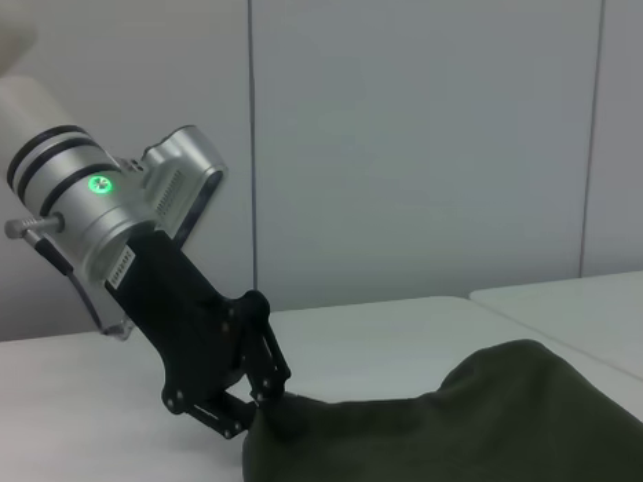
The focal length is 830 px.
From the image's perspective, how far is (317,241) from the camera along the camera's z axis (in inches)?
35.23

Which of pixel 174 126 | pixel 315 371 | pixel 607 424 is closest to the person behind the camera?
pixel 607 424

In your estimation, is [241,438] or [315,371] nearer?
[241,438]

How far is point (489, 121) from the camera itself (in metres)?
0.928

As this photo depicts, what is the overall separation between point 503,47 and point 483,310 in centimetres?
29.4

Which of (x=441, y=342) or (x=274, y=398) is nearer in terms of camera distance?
(x=274, y=398)

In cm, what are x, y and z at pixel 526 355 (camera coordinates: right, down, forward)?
(13.6, 7.6, 54.7)

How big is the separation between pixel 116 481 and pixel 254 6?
1.658 ft

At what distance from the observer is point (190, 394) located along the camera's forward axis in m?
0.487

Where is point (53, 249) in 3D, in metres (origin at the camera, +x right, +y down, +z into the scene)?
(-0.164, 0.006, 0.518)

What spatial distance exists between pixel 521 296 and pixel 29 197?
551 mm

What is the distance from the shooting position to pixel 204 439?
53.9 cm

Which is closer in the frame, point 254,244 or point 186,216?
point 186,216

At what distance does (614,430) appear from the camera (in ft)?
1.603

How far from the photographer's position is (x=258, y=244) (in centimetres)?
87.5

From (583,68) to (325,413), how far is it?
1.973ft

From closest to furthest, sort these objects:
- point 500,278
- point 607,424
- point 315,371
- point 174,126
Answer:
point 607,424 → point 315,371 → point 174,126 → point 500,278

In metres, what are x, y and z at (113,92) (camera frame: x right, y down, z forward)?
(-0.196, -0.139, 0.800)

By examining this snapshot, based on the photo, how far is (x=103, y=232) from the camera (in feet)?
1.623

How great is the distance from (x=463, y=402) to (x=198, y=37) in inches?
18.18

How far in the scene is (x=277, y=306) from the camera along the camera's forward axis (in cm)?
89.2

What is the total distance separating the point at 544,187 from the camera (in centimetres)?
97.0

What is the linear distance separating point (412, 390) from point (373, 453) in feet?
0.449
